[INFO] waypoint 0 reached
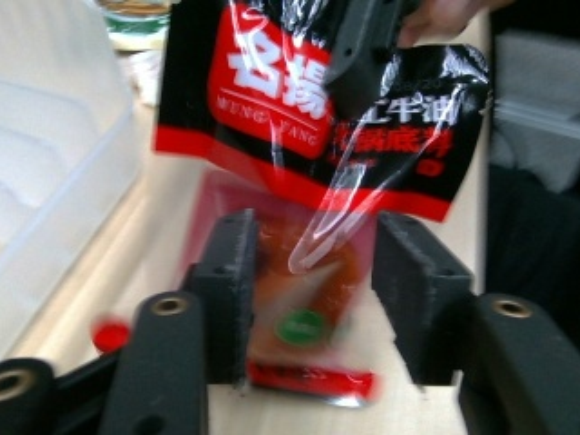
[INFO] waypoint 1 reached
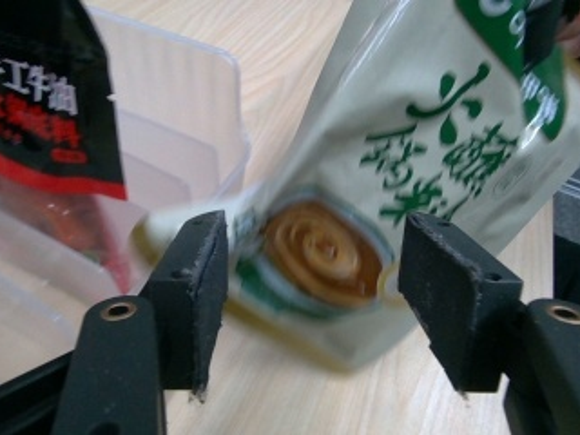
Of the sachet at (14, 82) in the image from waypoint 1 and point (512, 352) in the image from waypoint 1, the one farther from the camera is the sachet at (14, 82) in the image from waypoint 1.
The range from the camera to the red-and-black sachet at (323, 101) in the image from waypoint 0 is thirteen centimetres.
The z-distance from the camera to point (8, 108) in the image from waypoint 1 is thirteen centimetres.
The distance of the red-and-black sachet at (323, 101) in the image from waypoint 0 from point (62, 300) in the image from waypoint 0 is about sixteen centimetres.
